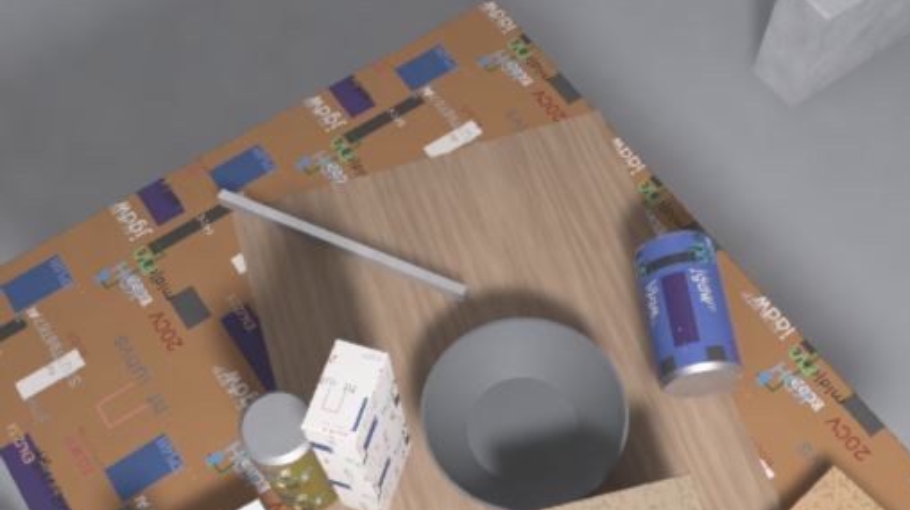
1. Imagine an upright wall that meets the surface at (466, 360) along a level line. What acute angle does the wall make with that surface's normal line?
52 deg
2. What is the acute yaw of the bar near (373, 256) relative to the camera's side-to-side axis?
25 deg
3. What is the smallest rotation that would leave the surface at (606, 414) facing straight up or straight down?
52 deg
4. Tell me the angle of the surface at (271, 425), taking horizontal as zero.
0 deg
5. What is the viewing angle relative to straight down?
29 deg
